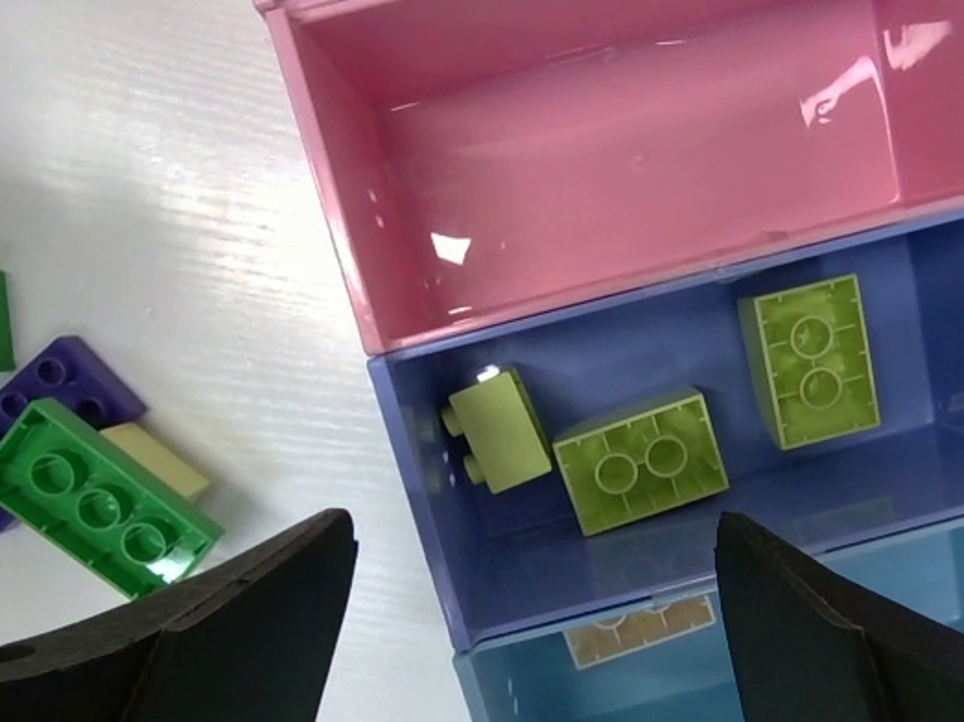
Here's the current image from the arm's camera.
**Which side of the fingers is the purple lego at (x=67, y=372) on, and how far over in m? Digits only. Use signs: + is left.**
0.146

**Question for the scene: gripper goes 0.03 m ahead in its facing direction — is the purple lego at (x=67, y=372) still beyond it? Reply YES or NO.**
YES

